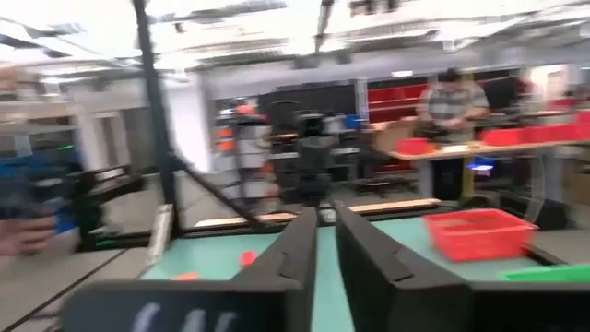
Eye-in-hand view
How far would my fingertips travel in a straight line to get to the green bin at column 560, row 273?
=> ~42.0cm
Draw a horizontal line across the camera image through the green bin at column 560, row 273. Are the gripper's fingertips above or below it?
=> above
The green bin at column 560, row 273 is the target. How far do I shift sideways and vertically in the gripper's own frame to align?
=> right 31.3cm; down 19.3cm
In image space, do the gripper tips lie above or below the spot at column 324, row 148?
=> below
